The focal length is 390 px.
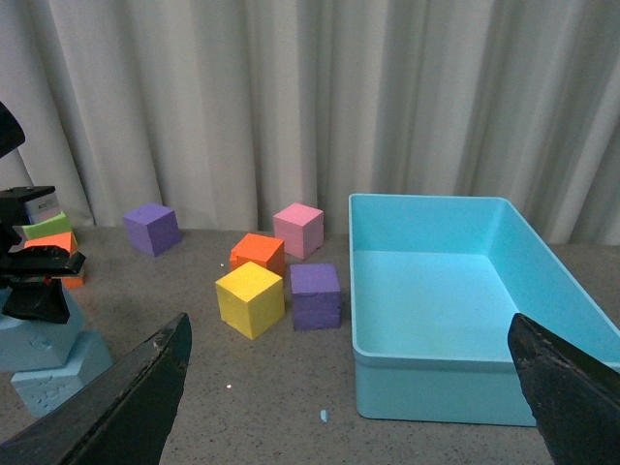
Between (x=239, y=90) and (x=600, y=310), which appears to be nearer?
(x=600, y=310)

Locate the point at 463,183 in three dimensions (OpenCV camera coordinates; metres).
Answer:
(0.268, -0.094, 0.673)

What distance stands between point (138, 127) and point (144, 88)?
0.06m

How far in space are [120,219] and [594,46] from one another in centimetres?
82.1

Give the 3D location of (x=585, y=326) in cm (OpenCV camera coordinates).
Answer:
(27.1, 8.8, 37.6)

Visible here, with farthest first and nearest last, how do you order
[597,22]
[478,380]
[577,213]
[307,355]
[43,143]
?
[577,213] → [43,143] → [597,22] → [307,355] → [478,380]

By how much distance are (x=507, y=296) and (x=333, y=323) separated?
0.827 feet

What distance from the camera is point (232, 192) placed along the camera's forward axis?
0.68 meters

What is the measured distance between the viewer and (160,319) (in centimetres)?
50.5

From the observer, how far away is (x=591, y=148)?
613 mm

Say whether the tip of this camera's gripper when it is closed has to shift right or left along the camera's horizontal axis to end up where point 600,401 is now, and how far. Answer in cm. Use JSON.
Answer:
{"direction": "right", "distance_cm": 4.7}

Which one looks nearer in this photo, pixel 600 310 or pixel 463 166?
pixel 600 310

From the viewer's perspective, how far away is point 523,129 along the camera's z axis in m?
0.61

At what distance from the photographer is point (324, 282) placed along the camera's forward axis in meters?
0.47

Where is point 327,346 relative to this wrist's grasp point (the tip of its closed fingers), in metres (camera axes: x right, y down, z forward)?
(0.013, 0.107, 0.358)

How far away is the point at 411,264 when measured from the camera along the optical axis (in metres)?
0.61

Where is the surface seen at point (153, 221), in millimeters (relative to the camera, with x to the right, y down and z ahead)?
(-253, -26, 621)

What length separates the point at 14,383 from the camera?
0.35m

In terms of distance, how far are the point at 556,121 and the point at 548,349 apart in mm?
665

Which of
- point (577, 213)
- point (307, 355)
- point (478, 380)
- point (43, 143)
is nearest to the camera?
point (478, 380)

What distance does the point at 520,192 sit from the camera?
26.00 inches

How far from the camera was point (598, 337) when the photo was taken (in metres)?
0.36

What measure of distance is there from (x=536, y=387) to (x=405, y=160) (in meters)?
0.64

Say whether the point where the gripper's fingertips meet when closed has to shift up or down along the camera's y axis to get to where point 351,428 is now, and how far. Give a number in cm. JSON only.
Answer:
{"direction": "down", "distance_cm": 16.1}

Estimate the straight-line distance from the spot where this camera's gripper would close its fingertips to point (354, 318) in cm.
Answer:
25.2

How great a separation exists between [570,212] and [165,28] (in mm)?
726

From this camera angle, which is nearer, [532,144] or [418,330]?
[418,330]
